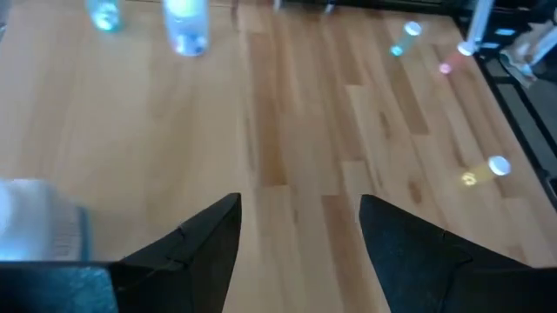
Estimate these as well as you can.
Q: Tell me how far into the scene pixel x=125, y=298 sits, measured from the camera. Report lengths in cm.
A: 3.6 cm
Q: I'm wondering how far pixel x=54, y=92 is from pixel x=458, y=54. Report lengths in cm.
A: 68.5 cm
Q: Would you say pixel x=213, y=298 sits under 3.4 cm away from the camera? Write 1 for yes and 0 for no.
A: 0
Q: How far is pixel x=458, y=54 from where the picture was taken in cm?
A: 58.7 cm
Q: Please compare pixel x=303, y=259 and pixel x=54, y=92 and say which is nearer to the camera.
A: Pixel x=54, y=92
